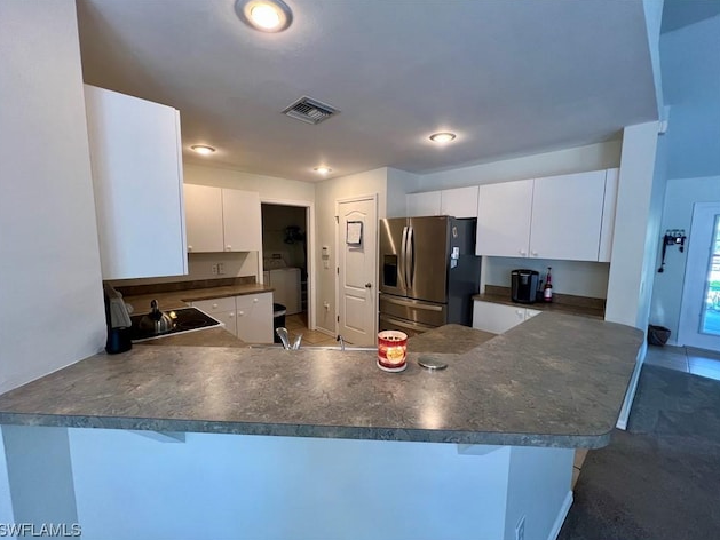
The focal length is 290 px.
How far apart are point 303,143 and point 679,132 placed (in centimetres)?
385

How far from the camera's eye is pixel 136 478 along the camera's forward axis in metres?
1.01

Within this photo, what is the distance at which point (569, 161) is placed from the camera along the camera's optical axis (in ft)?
9.30

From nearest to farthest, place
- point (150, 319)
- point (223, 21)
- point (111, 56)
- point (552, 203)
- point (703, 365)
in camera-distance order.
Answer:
point (223, 21) < point (111, 56) < point (150, 319) < point (552, 203) < point (703, 365)

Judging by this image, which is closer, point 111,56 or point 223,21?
point 223,21

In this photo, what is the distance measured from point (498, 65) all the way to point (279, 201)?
3.31 metres

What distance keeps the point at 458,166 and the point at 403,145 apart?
44.8 inches

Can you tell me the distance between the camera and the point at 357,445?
0.94 metres

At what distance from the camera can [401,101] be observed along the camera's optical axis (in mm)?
1850

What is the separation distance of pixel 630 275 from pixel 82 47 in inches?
141

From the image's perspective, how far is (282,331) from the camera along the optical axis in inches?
56.8

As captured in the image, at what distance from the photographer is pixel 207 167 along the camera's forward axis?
11.8ft

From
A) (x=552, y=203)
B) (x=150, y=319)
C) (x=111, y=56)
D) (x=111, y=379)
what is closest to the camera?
(x=111, y=379)

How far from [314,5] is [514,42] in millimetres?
876

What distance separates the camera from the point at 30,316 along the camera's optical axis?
86 cm

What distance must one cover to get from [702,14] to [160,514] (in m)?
3.82

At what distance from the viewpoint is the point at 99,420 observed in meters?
0.74

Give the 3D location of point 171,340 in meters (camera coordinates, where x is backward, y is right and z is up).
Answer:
(-1.74, -1.12, -0.42)

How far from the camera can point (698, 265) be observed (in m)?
4.07

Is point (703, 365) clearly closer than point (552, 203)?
No

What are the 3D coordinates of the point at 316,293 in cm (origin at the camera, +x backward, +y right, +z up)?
(-479, -71, -39)

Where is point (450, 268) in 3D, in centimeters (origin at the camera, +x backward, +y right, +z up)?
(-303, 94, 2)
